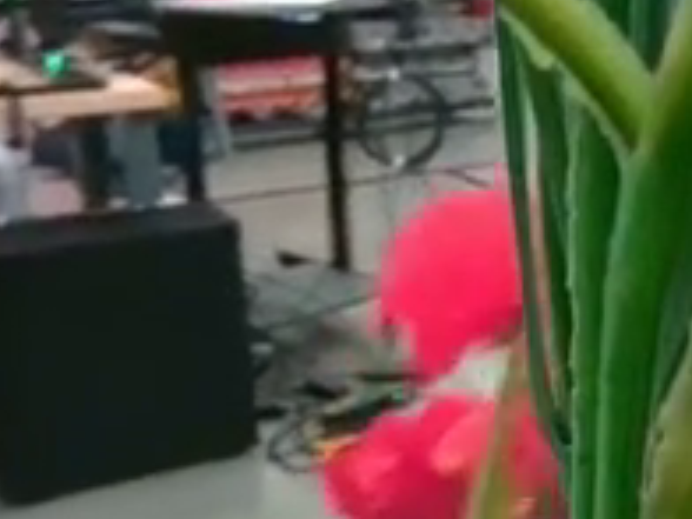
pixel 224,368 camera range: 269.3 centimetres.
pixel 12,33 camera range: 298.5 centimetres.
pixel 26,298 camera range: 246.4 centimetres.
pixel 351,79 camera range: 365.2 centimetres.
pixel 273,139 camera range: 503.3 centimetres.
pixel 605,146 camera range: 8.7 centimetres.
